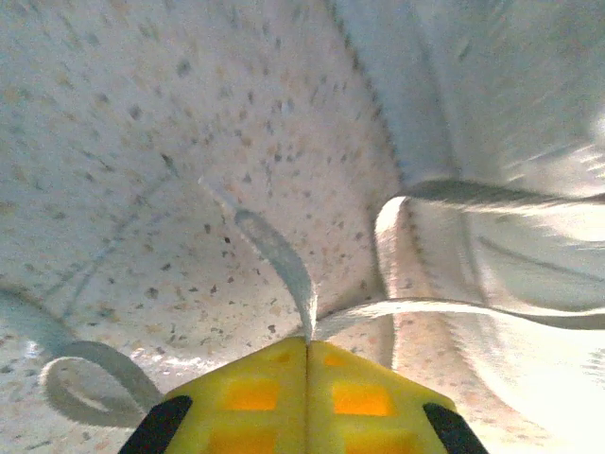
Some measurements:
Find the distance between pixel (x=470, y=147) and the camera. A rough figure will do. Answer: 4 inches
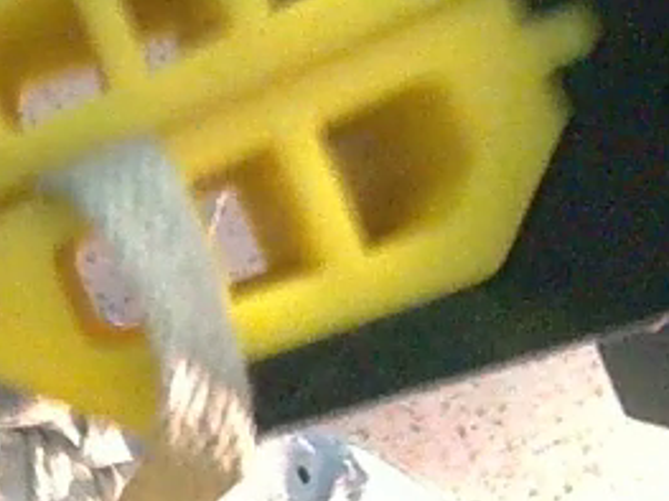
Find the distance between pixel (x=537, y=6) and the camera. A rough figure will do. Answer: 3 inches
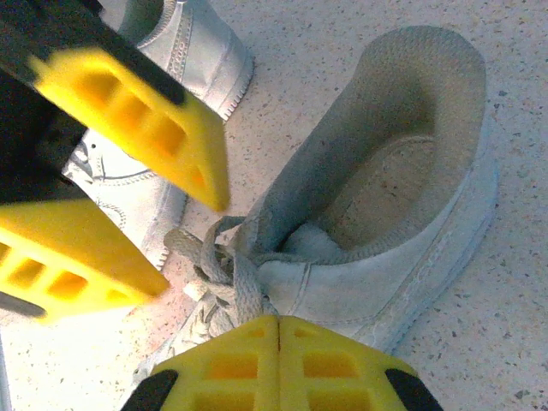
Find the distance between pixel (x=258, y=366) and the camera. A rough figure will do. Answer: 3 inches
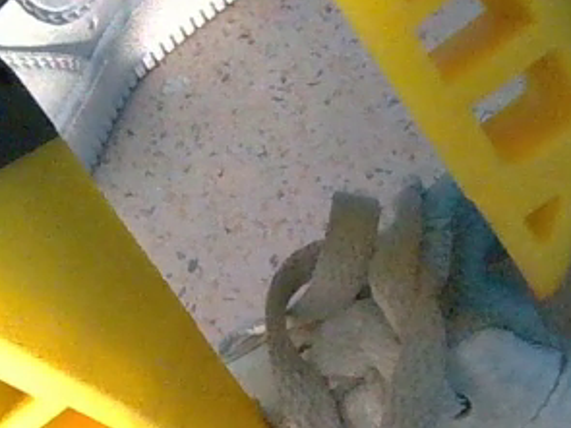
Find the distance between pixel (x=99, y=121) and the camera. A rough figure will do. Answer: 10 inches
